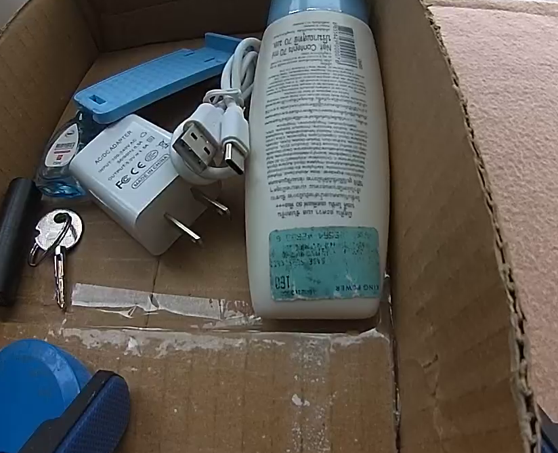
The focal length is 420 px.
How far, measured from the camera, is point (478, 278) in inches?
2.40

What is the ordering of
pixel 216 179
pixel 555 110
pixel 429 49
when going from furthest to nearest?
pixel 555 110 → pixel 216 179 → pixel 429 49

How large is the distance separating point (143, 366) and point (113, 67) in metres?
0.144

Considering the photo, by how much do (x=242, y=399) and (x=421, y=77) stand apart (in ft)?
0.292

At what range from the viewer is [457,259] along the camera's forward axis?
69 mm

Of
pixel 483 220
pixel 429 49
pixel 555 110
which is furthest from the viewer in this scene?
pixel 555 110

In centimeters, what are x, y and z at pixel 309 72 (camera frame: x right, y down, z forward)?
(0.8, -4.5, 11.7)

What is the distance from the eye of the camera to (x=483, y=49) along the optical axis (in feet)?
0.550

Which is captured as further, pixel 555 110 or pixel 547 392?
pixel 555 110

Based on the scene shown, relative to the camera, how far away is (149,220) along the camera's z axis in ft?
0.369

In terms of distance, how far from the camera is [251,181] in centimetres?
11.0

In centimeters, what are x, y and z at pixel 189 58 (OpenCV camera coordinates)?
(-3.6, -6.7, 15.7)

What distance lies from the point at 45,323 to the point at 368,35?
14.1 centimetres

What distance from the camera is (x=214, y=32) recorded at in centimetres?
18.0

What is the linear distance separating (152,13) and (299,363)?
163mm

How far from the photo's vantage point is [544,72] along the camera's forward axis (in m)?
0.157

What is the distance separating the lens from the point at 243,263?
4.64 inches

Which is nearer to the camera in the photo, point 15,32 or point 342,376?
point 342,376

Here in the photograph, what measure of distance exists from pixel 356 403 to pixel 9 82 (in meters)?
0.162

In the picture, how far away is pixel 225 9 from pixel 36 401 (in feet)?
0.551

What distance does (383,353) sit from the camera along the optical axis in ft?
0.321

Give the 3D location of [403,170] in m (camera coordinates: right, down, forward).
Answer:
(0.032, -0.015, 0.104)

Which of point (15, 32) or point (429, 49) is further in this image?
point (15, 32)
